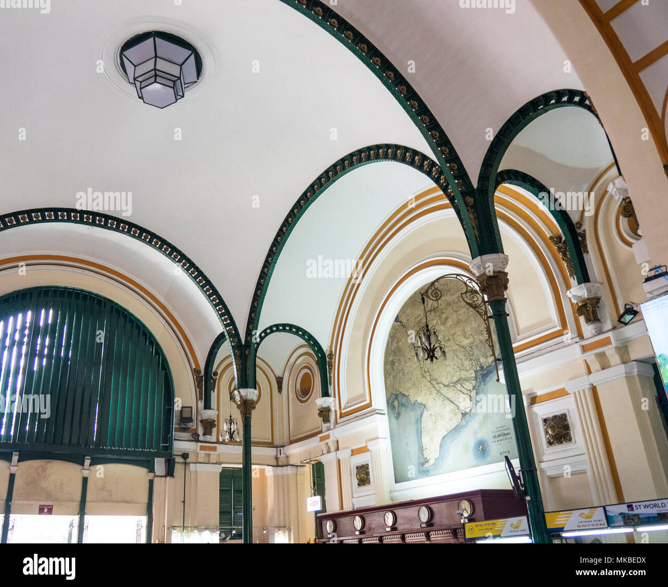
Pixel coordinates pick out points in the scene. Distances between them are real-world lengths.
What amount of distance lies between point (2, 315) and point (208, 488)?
6.71 metres

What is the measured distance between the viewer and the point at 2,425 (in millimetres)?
13002

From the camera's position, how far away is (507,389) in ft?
22.9

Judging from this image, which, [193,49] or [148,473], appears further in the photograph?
[148,473]

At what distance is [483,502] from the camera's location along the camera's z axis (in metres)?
8.76

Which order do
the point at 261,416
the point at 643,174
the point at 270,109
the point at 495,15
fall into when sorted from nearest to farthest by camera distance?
1. the point at 643,174
2. the point at 495,15
3. the point at 270,109
4. the point at 261,416

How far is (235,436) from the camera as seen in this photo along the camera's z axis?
16093mm

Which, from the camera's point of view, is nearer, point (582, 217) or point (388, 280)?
point (582, 217)

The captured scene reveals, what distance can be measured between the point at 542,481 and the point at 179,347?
33.8 ft

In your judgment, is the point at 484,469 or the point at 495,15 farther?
the point at 484,469

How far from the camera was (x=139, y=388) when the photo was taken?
15134 mm

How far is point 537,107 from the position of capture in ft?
25.3

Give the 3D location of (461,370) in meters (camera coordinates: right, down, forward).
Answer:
(2.59, 1.56, 11.61)

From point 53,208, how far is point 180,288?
171 inches

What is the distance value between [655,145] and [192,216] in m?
9.86

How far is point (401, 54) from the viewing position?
786cm

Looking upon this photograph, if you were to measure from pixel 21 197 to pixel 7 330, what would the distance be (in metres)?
3.79

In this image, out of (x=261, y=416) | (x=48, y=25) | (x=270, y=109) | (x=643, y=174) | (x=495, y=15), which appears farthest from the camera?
(x=261, y=416)

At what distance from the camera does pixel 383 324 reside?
13874 mm

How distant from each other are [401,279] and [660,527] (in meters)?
8.55

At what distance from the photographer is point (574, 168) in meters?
9.65

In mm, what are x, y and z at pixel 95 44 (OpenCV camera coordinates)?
(-3690, -3859, 8871)

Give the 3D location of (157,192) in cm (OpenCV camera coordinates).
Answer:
(-373, -213, 1211)
